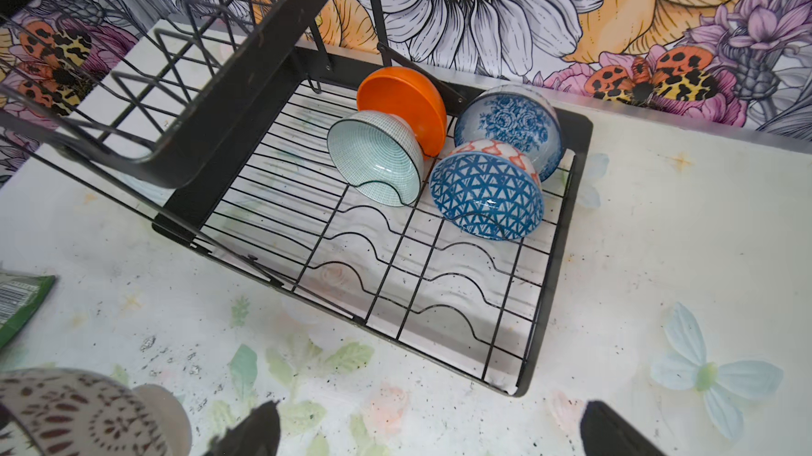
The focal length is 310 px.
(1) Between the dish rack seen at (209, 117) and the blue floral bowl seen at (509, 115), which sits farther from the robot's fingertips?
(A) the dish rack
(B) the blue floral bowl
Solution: (B) the blue floral bowl
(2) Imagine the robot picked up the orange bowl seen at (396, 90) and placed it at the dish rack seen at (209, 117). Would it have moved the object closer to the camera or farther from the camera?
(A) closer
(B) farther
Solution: (A) closer
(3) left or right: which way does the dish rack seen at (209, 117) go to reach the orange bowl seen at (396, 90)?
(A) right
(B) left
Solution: (A) right
